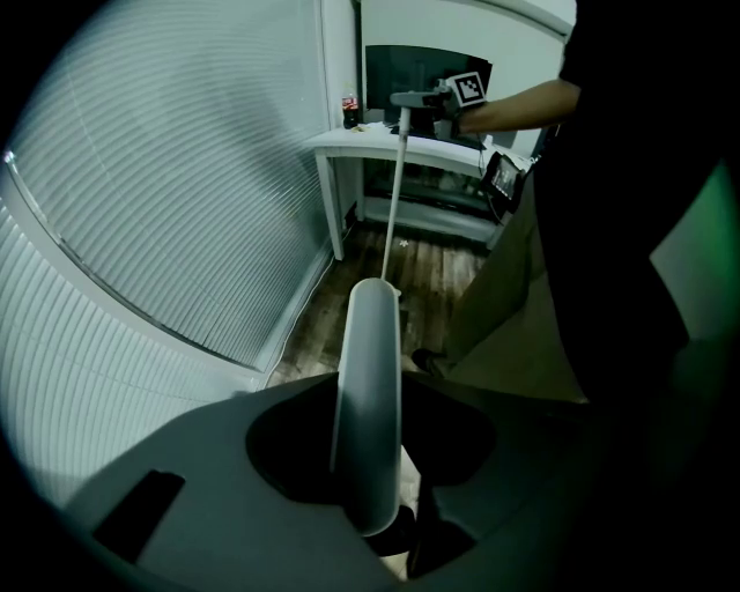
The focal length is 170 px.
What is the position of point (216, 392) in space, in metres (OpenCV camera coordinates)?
(-0.592, 0.396, 0.503)

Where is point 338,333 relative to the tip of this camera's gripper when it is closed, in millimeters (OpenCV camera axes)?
(-159, 161, 779)

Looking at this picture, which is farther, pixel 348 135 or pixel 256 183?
pixel 348 135

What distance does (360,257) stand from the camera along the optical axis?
1191 mm

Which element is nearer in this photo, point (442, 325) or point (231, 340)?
point (231, 340)

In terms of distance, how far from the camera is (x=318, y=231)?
1.012 metres

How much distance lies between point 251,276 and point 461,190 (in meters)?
1.940

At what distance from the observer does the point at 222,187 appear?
374 millimetres

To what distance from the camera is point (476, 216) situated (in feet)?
4.395

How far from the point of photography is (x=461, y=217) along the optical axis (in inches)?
51.65

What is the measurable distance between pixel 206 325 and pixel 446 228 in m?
1.629

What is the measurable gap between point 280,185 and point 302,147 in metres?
0.234

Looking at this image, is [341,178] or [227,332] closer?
[227,332]

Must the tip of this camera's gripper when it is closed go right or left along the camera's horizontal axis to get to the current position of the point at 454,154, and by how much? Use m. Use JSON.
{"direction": "right", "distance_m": 0.303}

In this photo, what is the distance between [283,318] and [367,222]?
40.08 inches

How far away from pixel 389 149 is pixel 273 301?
2.645 ft

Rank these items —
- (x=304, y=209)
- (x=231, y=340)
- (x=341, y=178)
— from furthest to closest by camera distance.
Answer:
(x=341, y=178) → (x=304, y=209) → (x=231, y=340)

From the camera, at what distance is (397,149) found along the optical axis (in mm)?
520

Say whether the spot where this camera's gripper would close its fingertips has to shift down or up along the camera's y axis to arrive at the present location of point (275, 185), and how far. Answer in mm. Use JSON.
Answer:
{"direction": "up", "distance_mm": 478}

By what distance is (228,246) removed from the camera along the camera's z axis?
0.469 metres

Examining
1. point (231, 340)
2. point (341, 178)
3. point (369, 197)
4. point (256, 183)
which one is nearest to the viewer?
point (256, 183)

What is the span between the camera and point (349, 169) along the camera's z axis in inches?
43.24

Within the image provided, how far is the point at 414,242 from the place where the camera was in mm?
1297

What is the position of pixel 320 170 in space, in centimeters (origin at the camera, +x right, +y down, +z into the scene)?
(-20.9, -55.4, 68.2)

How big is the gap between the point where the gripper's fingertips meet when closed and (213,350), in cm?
67.3

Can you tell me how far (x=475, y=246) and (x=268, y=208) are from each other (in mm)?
1466

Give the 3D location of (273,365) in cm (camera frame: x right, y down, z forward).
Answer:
(-47.2, 37.2, 78.0)
